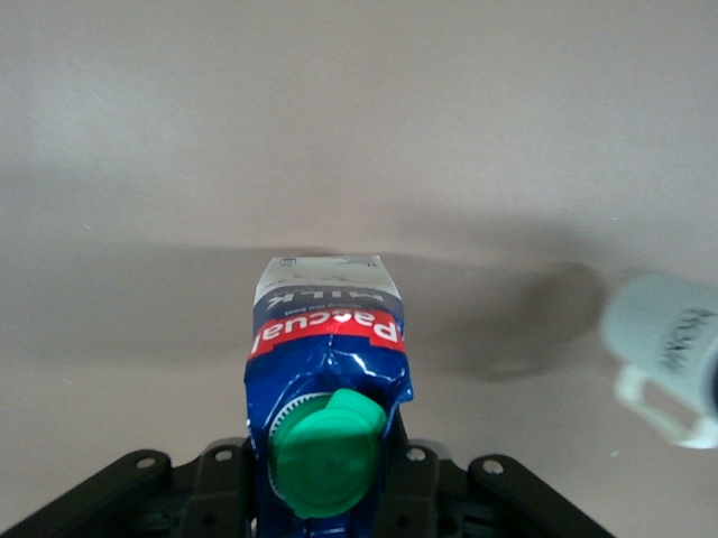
I want to know how far the carton at (325, 336) is from the camera. Give it in mm. Digits only. -> 129
For point (294, 467) and point (34, 367), whose distance to the camera is larger? -> point (34, 367)
nearer the camera? point (578, 513) or the cup at (668, 349) -> point (578, 513)
Find the depth of point (477, 119). Give it in mm. Digits only. -> 348
Point (415, 39) is how far from the camera, in mm? Digits only. -> 330
